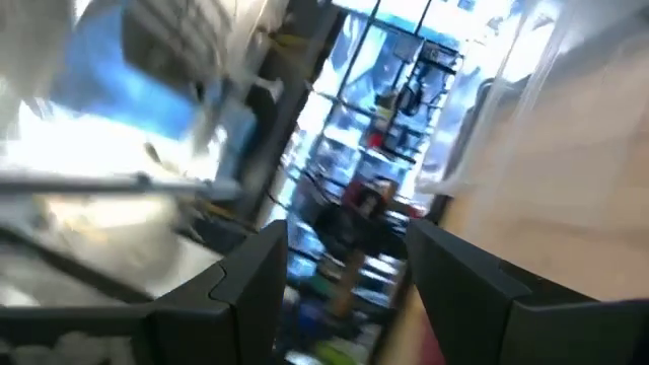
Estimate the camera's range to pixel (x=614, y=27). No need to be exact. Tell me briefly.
The camera is 0.4 m from pixel (x=614, y=27).
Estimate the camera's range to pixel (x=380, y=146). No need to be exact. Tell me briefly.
The camera is 4.6 m from pixel (x=380, y=146).
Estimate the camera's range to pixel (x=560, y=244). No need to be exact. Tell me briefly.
The camera is 0.4 m from pixel (x=560, y=244).
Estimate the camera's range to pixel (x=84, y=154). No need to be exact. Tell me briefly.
The camera is 2.9 m from pixel (x=84, y=154).
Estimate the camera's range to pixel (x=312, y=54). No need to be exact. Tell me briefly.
The camera is 4.9 m from pixel (x=312, y=54).
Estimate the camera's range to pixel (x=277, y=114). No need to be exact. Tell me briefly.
The camera is 4.8 m from pixel (x=277, y=114).
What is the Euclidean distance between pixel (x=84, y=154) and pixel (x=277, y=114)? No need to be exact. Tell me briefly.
roughly 2.5 m
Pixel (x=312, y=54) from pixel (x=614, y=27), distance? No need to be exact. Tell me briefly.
roughly 4.8 m
